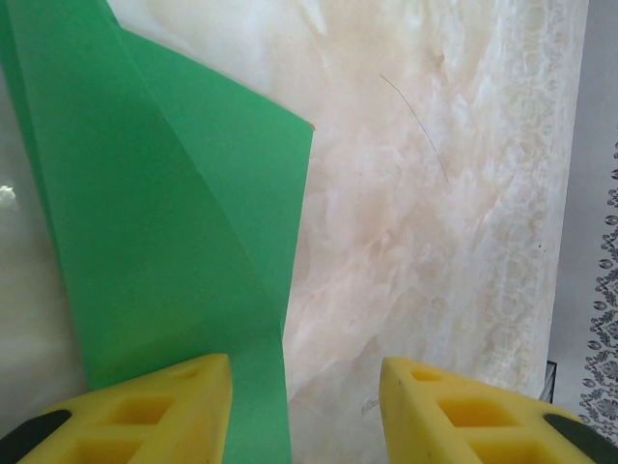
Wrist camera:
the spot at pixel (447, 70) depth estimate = 17.6 centimetres
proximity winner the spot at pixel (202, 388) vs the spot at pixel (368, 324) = The spot at pixel (202, 388)
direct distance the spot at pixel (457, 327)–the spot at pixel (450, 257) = 5.0 centimetres
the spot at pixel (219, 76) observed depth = 8.6 centimetres
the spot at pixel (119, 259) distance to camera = 7.4 centimetres
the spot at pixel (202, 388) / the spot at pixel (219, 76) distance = 6.7 centimetres
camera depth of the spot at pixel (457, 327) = 22.9 centimetres
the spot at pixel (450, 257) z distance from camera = 20.7 centimetres
